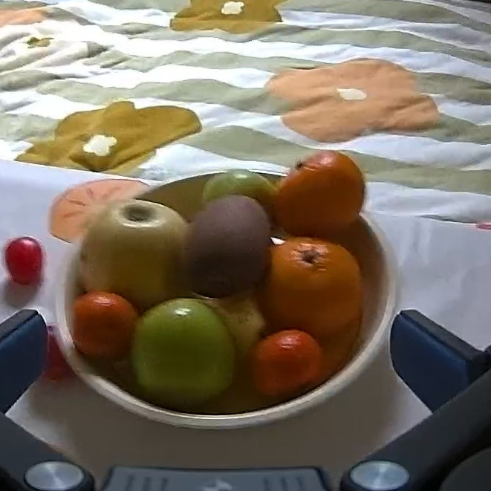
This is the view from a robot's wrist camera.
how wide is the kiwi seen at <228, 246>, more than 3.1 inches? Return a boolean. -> False
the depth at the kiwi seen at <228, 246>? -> 0.284 metres.
